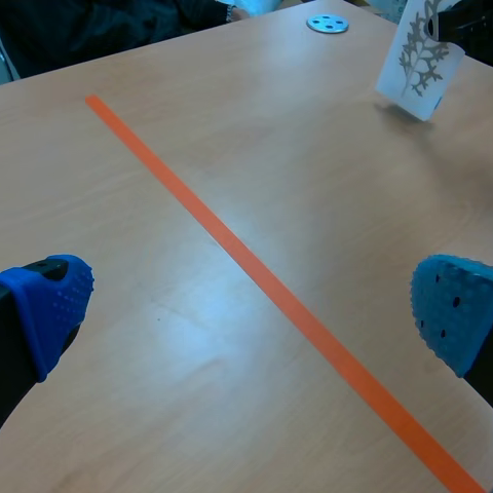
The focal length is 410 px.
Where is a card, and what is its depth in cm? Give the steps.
Location: (417, 57)
Opposite edges: (392, 42), (457, 67)
Size in pixels = sqrt((457 - 392)^2 + (67 - 42)^2) = 70 px
Real size ≈ 8.7 cm
Depth = focal length * real size / size in pixels = 410 * 8.7 / 70 = 51.0 cm
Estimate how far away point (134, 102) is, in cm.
52.1
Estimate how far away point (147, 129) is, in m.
0.49
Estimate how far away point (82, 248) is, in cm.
37.8
